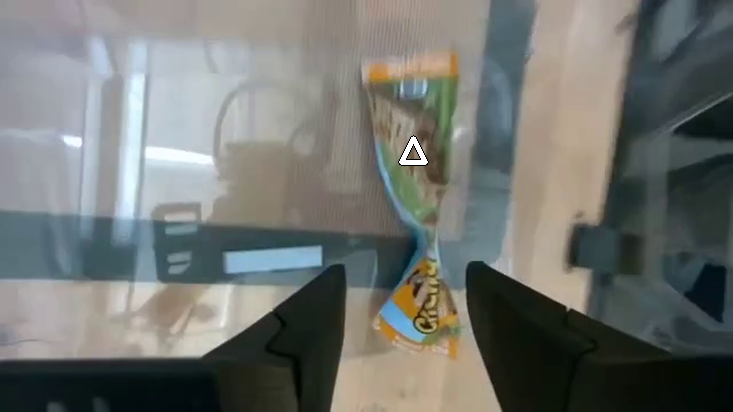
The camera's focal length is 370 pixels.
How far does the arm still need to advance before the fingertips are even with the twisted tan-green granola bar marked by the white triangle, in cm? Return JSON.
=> {"answer_cm": 7.9}
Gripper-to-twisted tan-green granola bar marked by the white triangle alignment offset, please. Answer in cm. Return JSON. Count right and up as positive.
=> {"right_cm": 1.0, "up_cm": 2.2}
